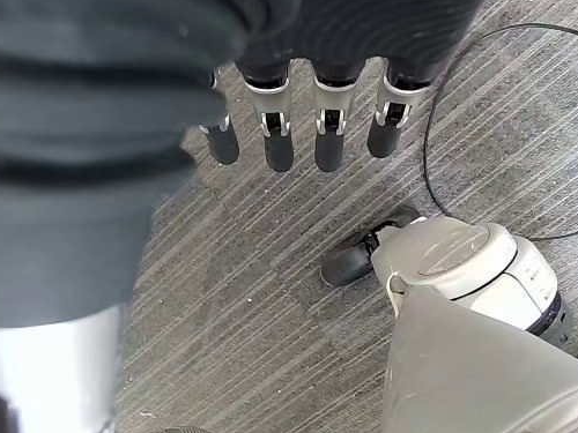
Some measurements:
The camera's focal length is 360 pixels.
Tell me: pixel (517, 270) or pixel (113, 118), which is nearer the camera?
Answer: pixel (113, 118)
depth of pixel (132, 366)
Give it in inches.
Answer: 29.4
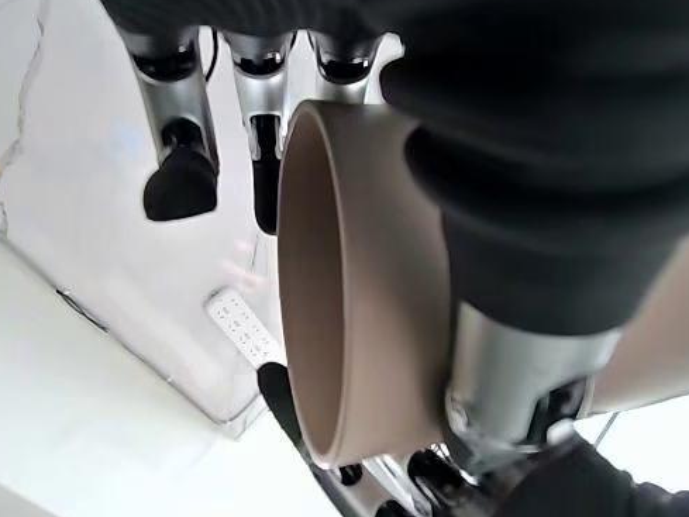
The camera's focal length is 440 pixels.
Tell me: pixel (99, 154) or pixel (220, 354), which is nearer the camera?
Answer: pixel (99, 154)
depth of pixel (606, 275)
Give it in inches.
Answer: 2.7
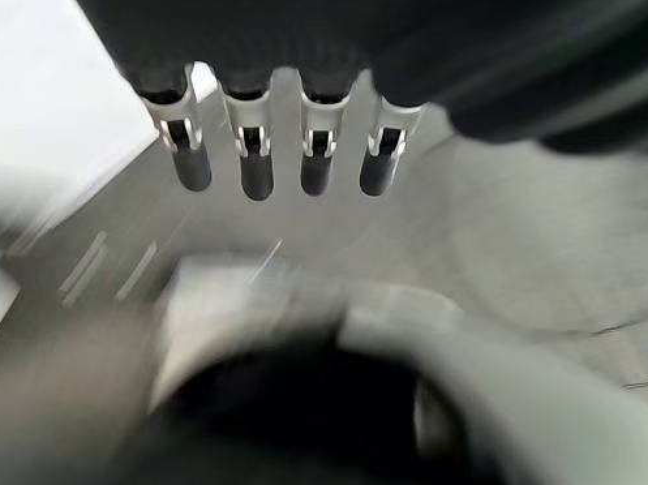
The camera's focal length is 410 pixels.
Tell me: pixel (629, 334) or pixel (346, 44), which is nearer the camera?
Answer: pixel (346, 44)
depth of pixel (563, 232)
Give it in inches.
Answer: 28.3
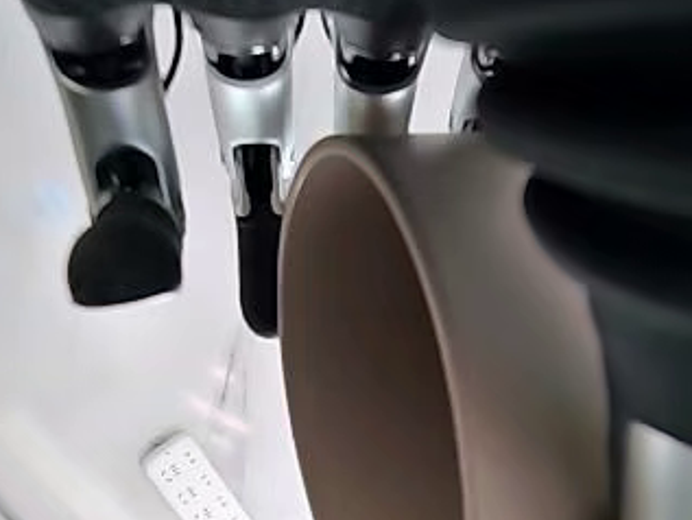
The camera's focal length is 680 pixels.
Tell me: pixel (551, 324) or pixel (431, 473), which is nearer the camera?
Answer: pixel (551, 324)
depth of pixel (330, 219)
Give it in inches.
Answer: 6.0
